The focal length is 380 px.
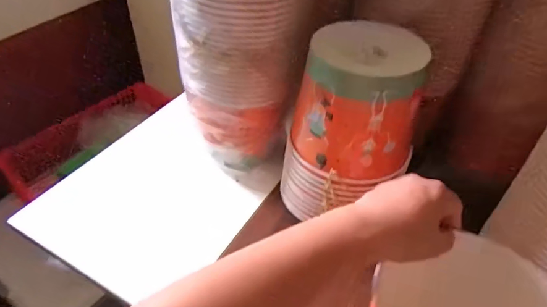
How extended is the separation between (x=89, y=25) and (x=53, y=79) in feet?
0.634

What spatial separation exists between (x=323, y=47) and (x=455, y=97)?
203mm

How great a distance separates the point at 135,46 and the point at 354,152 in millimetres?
962

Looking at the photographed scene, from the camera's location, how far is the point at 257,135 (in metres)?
0.575

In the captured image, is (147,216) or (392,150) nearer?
(392,150)

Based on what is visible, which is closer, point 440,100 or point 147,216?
point 440,100

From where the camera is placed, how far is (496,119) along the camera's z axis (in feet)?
1.660

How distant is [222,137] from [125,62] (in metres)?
0.734

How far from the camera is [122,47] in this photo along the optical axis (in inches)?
44.62

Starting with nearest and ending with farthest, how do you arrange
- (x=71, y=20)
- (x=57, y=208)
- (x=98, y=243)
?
1. (x=57, y=208)
2. (x=98, y=243)
3. (x=71, y=20)

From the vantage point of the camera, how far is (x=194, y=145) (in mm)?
786

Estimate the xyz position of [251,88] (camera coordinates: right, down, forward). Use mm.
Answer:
(-30, -89, 524)

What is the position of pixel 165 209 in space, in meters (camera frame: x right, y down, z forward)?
(-0.216, 0.113, 0.760)

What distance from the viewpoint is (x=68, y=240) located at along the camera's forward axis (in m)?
0.612

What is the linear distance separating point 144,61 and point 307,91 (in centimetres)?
91.6

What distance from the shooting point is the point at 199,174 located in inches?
31.43

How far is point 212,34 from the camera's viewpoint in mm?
465

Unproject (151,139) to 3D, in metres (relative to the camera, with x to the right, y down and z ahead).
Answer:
(-0.231, -0.026, 0.717)

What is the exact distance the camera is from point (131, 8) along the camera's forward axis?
113.3cm

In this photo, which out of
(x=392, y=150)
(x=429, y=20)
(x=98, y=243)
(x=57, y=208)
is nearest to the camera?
(x=392, y=150)

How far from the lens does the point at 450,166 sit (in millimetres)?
542

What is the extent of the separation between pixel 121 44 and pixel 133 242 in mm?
672
